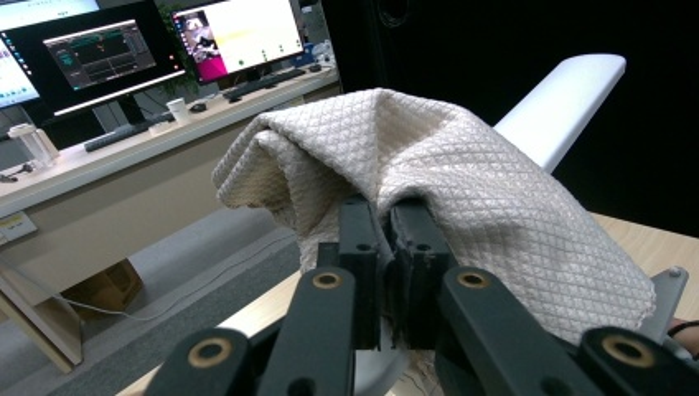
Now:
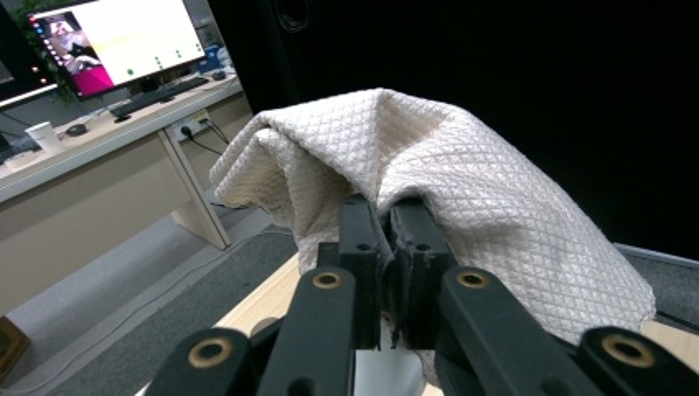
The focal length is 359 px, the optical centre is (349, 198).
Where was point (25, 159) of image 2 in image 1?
[163, 127]
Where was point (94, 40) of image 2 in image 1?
[217, 34]
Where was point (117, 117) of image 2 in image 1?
[231, 99]
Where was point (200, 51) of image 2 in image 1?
[299, 47]
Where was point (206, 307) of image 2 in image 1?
[288, 272]
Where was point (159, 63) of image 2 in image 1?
[264, 56]
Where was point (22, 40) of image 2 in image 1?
[165, 32]
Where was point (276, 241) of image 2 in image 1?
hidden
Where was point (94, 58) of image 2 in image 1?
[215, 50]
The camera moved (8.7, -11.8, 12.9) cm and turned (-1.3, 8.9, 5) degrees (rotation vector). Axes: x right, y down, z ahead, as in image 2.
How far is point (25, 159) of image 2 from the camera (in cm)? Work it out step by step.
In image 1: (163, 127)
Lens distortion: small
Without the rotation = (163, 127) rotated by (1.3, -8.9, -5) degrees = (78, 132)
Parallax in x = 78 - 25 = 53 px
Pixels from centre = 78 - 349 = -271 px
Depth = (focal length × move right - pixels from centre × move ahead) / parallax = (359 × 8.7 - (-271) × 12.9) / 53 = (3123.3 - (-3495.9)) / 53 = 6619.2 / 53 = 124.9 cm
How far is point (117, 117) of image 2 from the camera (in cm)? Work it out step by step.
In image 1: (231, 99)
Lens distortion: small
Without the rotation = (231, 99) rotated by (1.3, -8.9, -5) degrees = (155, 97)
Parallax in x = 155 - 117 = 38 px
Pixels from centre = 155 - 349 = -194 px
Depth = (focal length × move right - pixels from centre × move ahead) / parallax = (359 × 8.7 - (-194) × 12.9) / 38 = (3123.3 - (-2502.6)) / 38 = 5625.9 / 38 = 148.0 cm
